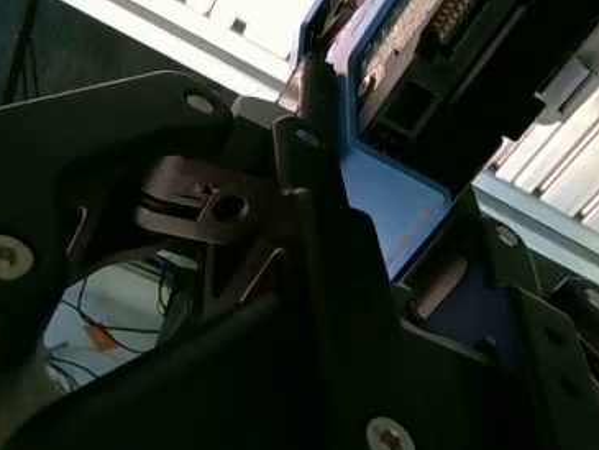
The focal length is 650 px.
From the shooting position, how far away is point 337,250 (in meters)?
0.092

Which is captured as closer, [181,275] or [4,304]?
[4,304]

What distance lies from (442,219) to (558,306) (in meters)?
0.029

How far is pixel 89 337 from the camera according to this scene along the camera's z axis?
1.547 meters

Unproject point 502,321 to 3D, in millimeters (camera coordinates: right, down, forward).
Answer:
(32, 15, 104)

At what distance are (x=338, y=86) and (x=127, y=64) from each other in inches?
47.46

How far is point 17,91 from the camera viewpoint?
120.1 cm

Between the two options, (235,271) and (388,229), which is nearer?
(235,271)

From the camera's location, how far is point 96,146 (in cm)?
9.2

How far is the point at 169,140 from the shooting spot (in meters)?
0.103

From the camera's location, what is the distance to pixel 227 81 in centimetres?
42.2

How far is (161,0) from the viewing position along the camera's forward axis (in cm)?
39.6

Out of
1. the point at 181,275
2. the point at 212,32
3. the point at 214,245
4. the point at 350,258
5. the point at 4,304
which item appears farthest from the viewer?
the point at 181,275

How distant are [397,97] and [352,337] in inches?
2.52

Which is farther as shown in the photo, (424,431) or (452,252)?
(452,252)

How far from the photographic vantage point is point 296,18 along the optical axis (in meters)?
0.398

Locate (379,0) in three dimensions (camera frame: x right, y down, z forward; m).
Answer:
(0.020, -0.055, 0.156)

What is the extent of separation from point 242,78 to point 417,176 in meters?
0.306

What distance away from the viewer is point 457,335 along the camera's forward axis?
4.58 inches

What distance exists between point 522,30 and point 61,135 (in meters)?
0.083

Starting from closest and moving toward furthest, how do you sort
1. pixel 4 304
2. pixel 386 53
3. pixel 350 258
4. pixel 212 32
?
pixel 4 304, pixel 350 258, pixel 386 53, pixel 212 32

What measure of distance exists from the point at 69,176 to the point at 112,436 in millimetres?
38

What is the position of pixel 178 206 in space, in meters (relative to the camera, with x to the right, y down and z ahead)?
(-0.020, -0.003, 0.110)
